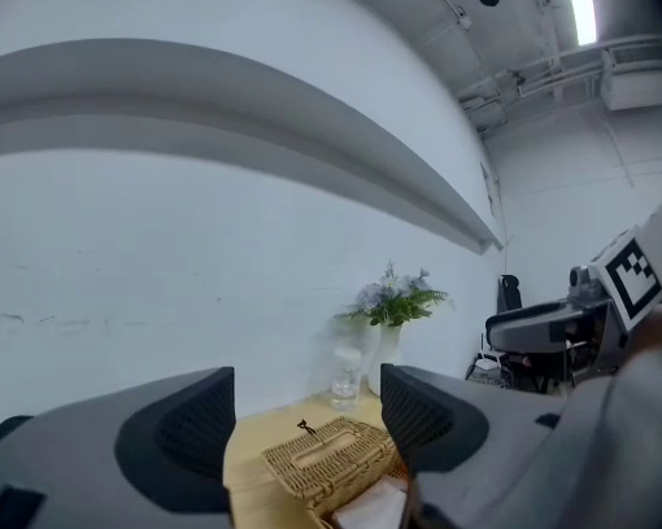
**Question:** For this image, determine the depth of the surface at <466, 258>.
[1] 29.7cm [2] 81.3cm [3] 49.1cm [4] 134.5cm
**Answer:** 4

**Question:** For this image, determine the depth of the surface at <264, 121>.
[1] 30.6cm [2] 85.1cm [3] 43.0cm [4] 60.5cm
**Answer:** 3

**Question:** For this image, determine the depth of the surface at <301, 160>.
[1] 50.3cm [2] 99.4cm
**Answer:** 1

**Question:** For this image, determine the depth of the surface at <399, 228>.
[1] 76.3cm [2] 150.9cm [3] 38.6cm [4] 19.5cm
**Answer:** 1

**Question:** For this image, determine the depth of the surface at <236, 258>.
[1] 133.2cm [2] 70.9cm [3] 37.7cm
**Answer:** 3

